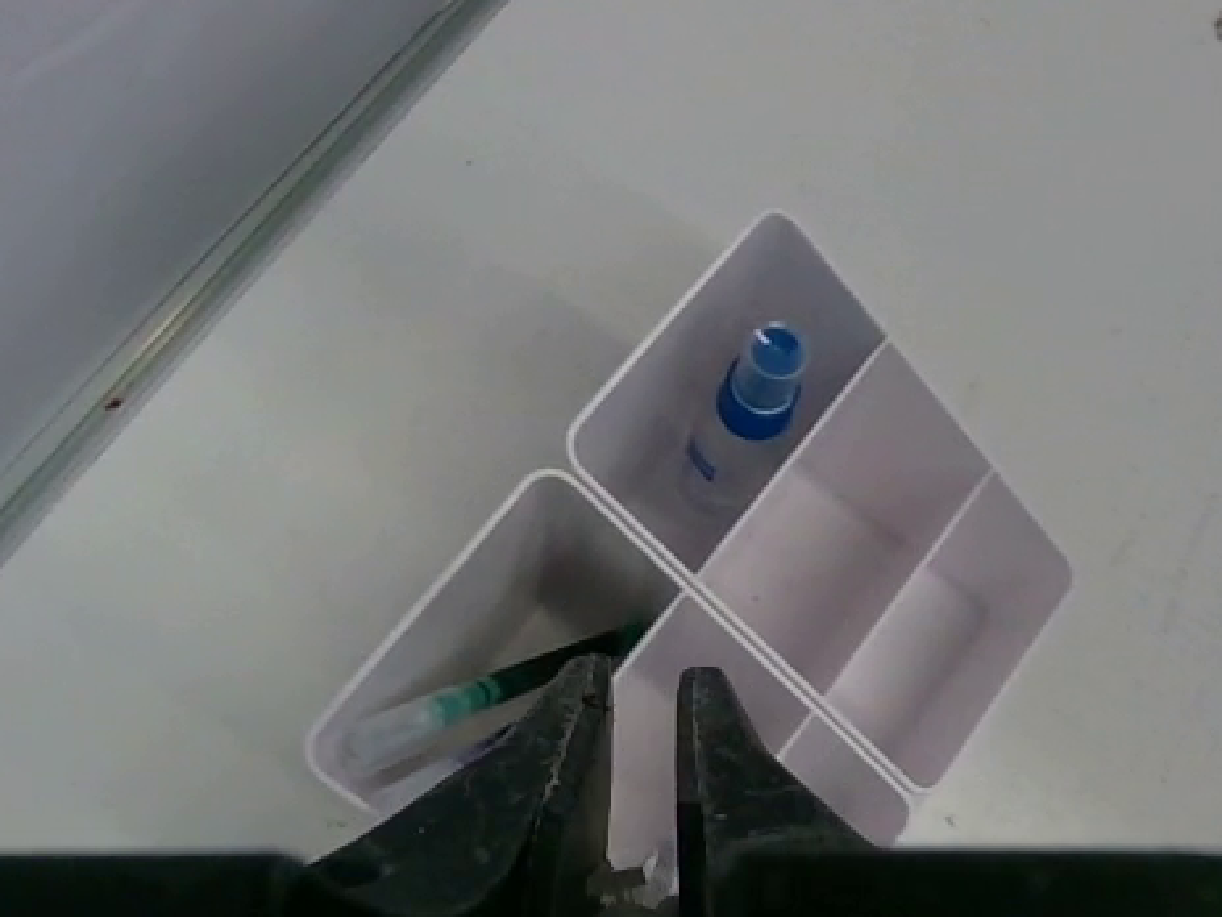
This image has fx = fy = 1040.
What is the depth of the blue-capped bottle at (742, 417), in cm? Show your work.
Physical span ≈ 2.3 cm
Endpoints: (711, 402), (779, 436)
Span in the image = sqrt((779 - 711)^2 + (436 - 402)^2) = 76 px
Depth = focal length * physical span / span in the image = 1040 * 2.3 / 76 = 31.5 cm
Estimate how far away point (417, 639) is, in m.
0.27
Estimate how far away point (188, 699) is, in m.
0.38
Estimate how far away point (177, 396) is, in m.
0.40
